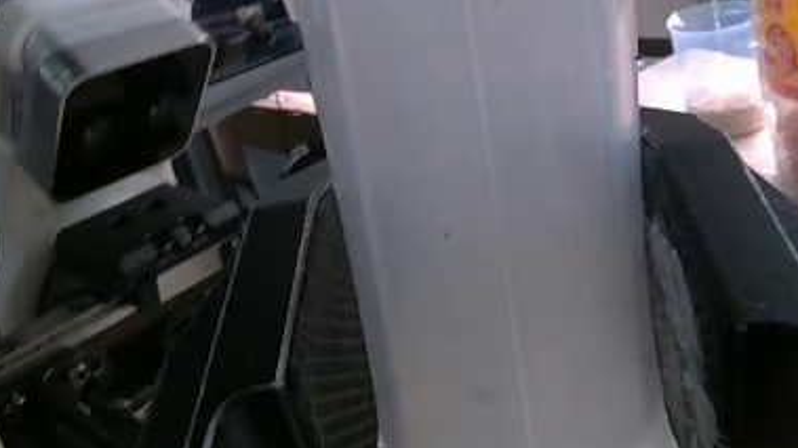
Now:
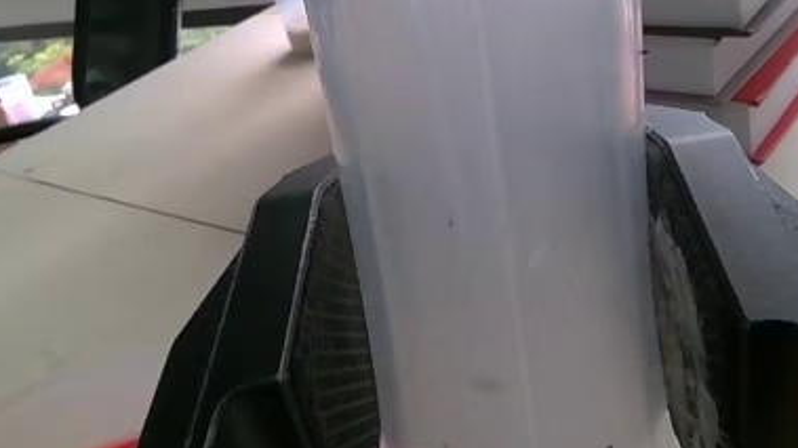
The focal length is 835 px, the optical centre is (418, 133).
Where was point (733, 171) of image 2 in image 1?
on the gripper
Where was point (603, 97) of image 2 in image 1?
moved
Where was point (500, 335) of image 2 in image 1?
moved
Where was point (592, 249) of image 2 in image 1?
moved
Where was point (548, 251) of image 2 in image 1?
moved
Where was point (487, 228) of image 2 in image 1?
moved
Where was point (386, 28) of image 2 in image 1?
moved
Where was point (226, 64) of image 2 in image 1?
hidden
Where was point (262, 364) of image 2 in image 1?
on the gripper
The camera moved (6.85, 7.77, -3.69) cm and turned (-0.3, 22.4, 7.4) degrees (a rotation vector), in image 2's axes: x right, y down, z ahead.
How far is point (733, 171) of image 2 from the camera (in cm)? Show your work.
Match in image 1: it moves with the camera, so can't triangulate
Estimated depth ≈ 7.5 cm
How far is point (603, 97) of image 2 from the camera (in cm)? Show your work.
Match in image 1: it moved, so can't triangulate
Estimated depth ≈ 8.0 cm
